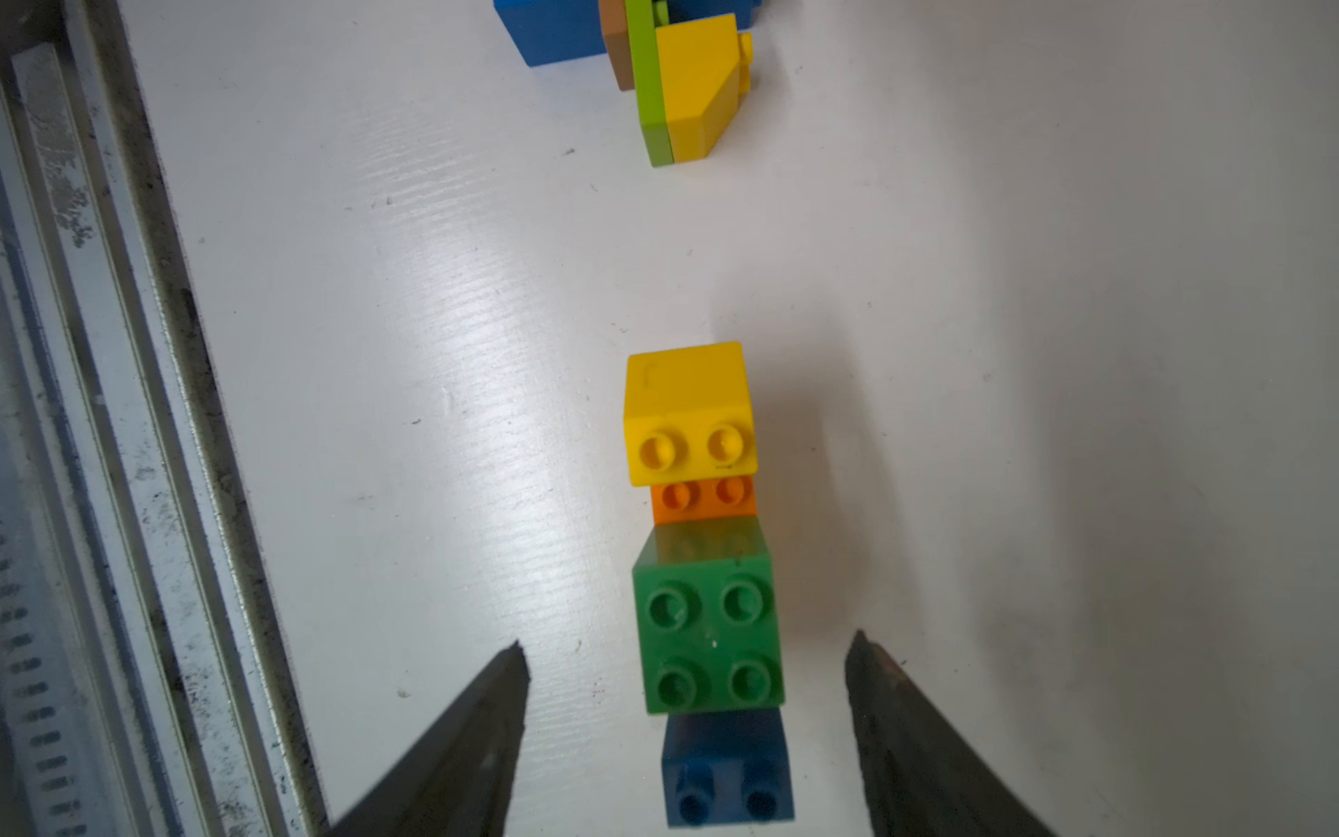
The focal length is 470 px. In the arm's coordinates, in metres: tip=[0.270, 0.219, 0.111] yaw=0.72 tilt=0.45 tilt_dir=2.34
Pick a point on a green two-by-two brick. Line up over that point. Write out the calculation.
Green two-by-two brick: at (706, 625)
Where the gripper would land: (679, 639)
Error right in the picture: about 0.005 m
Error up in the picture: about 0.003 m
Picture right, in the arm's axes = (cos(yaw), sin(yaw)) = (cos(0.72), sin(0.72)) = (0.752, 0.659)
Picture up, in the arm's axes = (-sin(yaw), cos(yaw)) = (-0.659, 0.752)
Move = error right * picture right + error up * picture up = 0.005 * (0.752, 0.659) + 0.003 * (-0.659, 0.752) = (0.002, 0.006) m
Target = tip + move = (0.270, 0.219) + (0.002, 0.006) = (0.272, 0.225) m
Distance to move = sqrt(0.002^2 + 0.006^2) = 0.006 m
Lined up already (within 0.02 m)? 0.006 < 0.02, so yes
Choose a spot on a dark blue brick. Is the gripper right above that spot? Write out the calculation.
Dark blue brick: at (723, 767)
Where the gripper would land: (679, 639)
Error right in the picture: about 0.011 m
Error up in the picture: about -0.033 m
Picture right, in the arm's axes = (cos(yaw), sin(yaw)) = (cos(0.72), sin(0.72)) = (0.752, 0.659)
Picture up, in the arm's axes = (-sin(yaw), cos(yaw)) = (-0.659, 0.752)
Move = error right * picture right + error up * picture up = 0.011 * (0.752, 0.659) + (-0.033) * (-0.659, 0.752) = (0.030, -0.018) m
Target = tip + move = (0.270, 0.219) + (0.030, -0.018) = (0.300, 0.201) m
Distance to move = sqrt(0.030^2 + (-0.018)^2) = 0.035 m
Lined up (within 0.02 m)? 0.035 >= 0.02, so no
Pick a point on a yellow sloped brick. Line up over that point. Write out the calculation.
Yellow sloped brick: at (686, 404)
Where the gripper would land: (679, 639)
Error right in the picture: about 0.001 m
Error up in the picture: about 0.052 m
Picture right, in the arm's axes = (cos(yaw), sin(yaw)) = (cos(0.72), sin(0.72)) = (0.752, 0.659)
Picture up, in the arm's axes = (-sin(yaw), cos(yaw)) = (-0.659, 0.752)
Move = error right * picture right + error up * picture up = 0.001 * (0.752, 0.659) + 0.052 * (-0.659, 0.752) = (-0.034, 0.040) m
Target = tip + move = (0.270, 0.219) + (-0.034, 0.040) = (0.236, 0.259) m
Distance to move = sqrt((-0.034)^2 + 0.040^2) = 0.052 m
Lined up already (within 0.02 m)? 0.052 >= 0.02, so no
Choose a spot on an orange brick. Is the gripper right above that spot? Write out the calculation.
Orange brick: at (703, 499)
Where the gripper would land: (679, 639)
Error right in the picture: about 0.006 m
Error up in the picture: about 0.025 m
Picture right, in the arm's axes = (cos(yaw), sin(yaw)) = (cos(0.72), sin(0.72)) = (0.752, 0.659)
Picture up, in the arm's axes = (-sin(yaw), cos(yaw)) = (-0.659, 0.752)
Move = error right * picture right + error up * picture up = 0.006 * (0.752, 0.659) + 0.025 * (-0.659, 0.752) = (-0.012, 0.023) m
Target = tip + move = (0.270, 0.219) + (-0.012, 0.023) = (0.258, 0.242) m
Distance to move = sqrt((-0.012)^2 + 0.023^2) = 0.026 m
Lined up (within 0.02 m)? 0.026 >= 0.02, so no
